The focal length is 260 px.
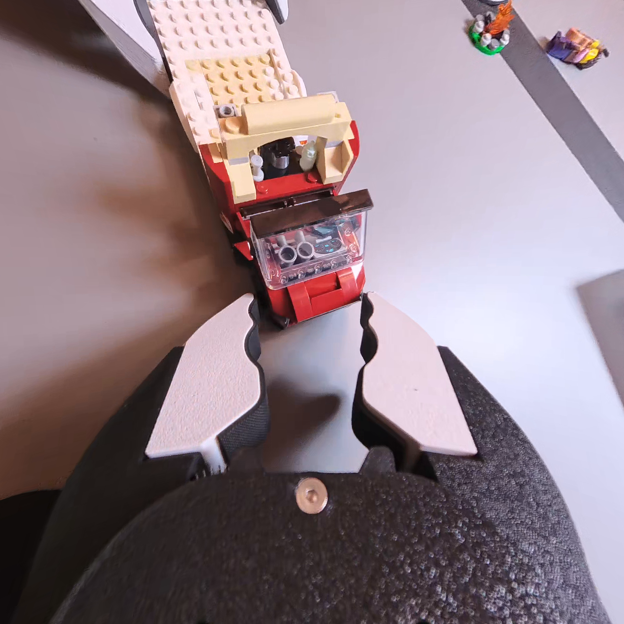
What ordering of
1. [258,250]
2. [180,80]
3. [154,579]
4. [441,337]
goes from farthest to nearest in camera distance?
1. [441,337]
2. [180,80]
3. [258,250]
4. [154,579]

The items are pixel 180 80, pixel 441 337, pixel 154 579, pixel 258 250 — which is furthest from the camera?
pixel 441 337

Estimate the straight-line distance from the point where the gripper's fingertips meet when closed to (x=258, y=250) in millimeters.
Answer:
46

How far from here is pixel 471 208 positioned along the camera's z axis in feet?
0.625

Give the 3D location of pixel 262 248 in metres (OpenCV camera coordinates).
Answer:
(-0.020, -0.026, 0.108)

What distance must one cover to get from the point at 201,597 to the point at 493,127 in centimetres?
29.7

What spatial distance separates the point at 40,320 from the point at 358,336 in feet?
0.538

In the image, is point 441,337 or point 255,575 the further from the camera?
point 441,337

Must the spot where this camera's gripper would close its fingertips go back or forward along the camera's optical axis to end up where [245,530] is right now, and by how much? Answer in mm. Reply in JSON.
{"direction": "back", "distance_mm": 99}

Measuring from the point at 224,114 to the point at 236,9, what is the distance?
7.0 cm

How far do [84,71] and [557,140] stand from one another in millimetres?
340

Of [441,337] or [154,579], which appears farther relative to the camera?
[441,337]

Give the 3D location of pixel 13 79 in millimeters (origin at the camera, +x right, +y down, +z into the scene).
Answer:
(-158, -123, 139)

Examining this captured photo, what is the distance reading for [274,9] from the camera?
14.8cm

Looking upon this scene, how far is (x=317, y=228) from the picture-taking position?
113 mm

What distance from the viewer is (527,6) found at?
9.18 inches

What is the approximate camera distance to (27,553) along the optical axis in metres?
0.102

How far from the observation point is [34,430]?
0.396 ft

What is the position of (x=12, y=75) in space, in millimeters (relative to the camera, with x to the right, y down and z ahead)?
(-159, -126, 139)

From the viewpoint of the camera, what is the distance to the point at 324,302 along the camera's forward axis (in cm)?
12.8

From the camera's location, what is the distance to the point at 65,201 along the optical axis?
136mm

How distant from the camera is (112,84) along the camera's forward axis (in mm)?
149

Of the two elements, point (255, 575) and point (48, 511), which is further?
point (48, 511)

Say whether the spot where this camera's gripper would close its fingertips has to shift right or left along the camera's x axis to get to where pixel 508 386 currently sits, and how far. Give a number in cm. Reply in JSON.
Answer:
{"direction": "right", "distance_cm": 13.3}

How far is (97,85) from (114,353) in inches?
5.93

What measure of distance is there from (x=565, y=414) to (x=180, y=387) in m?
0.245

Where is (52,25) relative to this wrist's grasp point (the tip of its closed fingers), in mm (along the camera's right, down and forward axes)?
(-145, -152, 2)
